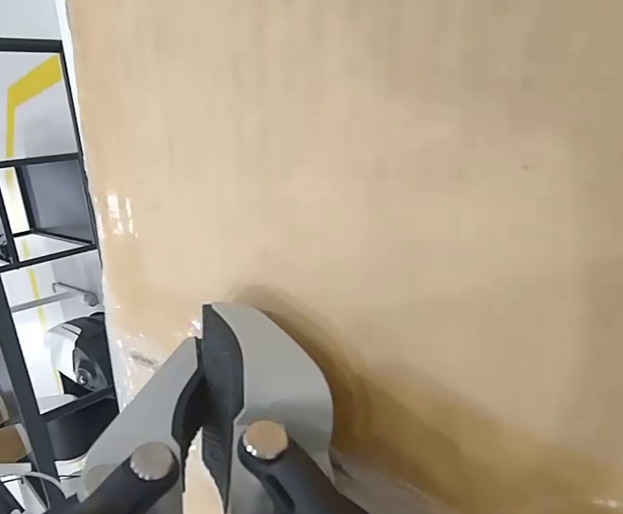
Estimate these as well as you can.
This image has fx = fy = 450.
Give me the depth of the brown cardboard box at 481,149. In inches, please. Reply in plain English. -> Depth: 3.2 inches.
Which one is farther, camera-wise: the spot at 461,195 or the spot at 266,114? Reply in plain English. -> The spot at 266,114, it's more distant.
Let me know the depth of the spot at 302,84. In inches, please. Reply in plain English. -> The depth is 4.0 inches.
